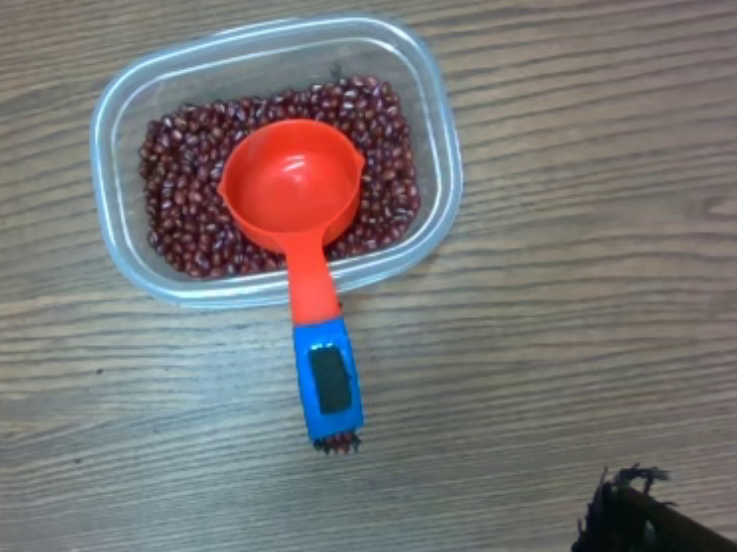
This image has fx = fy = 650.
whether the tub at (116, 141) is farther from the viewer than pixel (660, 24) Nope
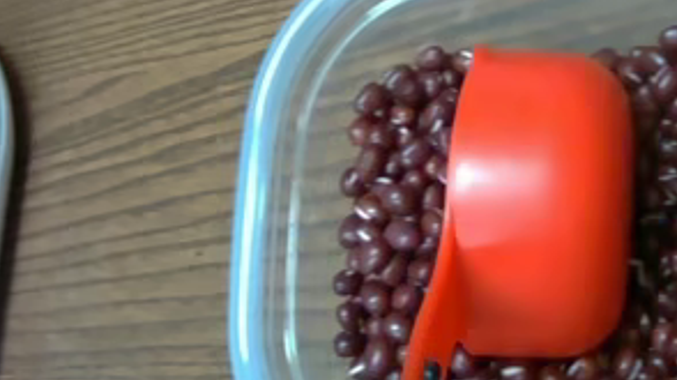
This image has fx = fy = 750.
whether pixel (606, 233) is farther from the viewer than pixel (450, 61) Nope
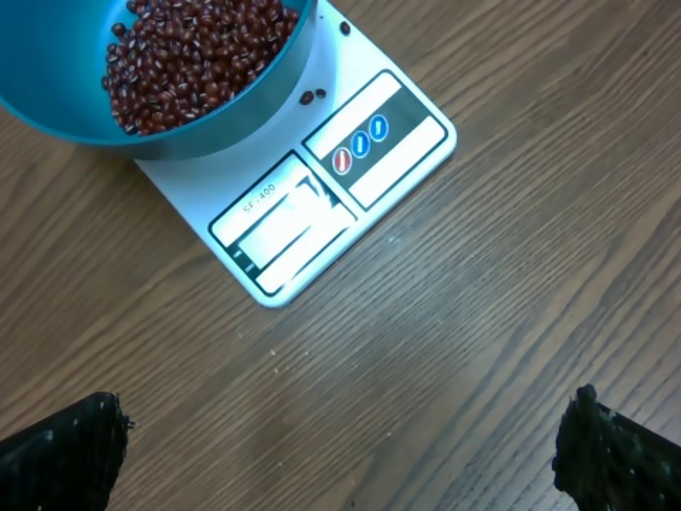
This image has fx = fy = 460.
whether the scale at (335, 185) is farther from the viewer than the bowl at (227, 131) Yep
